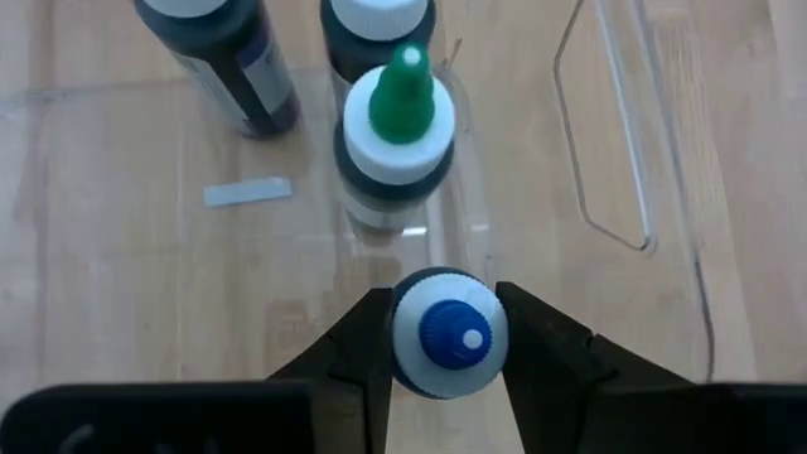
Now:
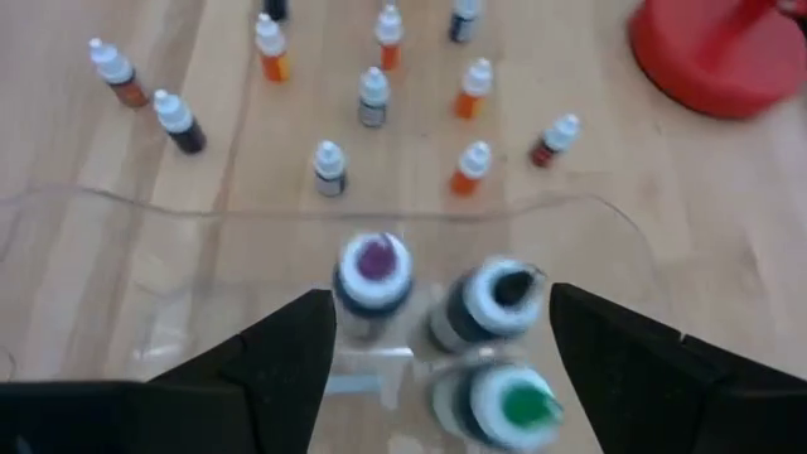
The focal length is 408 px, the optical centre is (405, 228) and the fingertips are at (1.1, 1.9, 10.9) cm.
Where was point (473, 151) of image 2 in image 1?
out of view
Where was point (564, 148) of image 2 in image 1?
out of view
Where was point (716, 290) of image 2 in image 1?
[708, 56]
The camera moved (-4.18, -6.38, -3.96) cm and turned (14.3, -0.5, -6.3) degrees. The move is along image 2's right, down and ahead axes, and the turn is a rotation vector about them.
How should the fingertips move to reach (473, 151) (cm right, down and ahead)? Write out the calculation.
Same point in image 1: out of view, so can't triangulate
Depth: about 24.8 cm
Right of the camera = (x - centre x) * depth / focal length = (473 - 405) * 24.8 / 408 = 4.1 cm
Down from the camera = (y - centre y) * depth / focal length = (151 - 228) * 24.8 / 408 = -4.7 cm
Offset = (right, down, depth) - fingertips = (4.1, -4.7, 24.8) - (1.1, 1.9, 10.9) = (3.0, -6.6, 13.9) cm
If I closed now, would that point be between the fingertips? no
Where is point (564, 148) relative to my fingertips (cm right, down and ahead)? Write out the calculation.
Same point in image 1: out of view, so can't triangulate
Depth: about 27.6 cm
Right of the camera = (x - centre x) * depth / focal length = (564 - 405) * 27.6 / 408 = 10.8 cm
Down from the camera = (y - centre y) * depth / focal length = (148 - 228) * 27.6 / 408 = -5.4 cm
Offset = (right, down, depth) - fingertips = (10.8, -5.4, 27.6) - (1.1, 1.9, 10.9) = (9.7, -7.3, 16.7) cm
If I closed now, would that point be between the fingertips? no
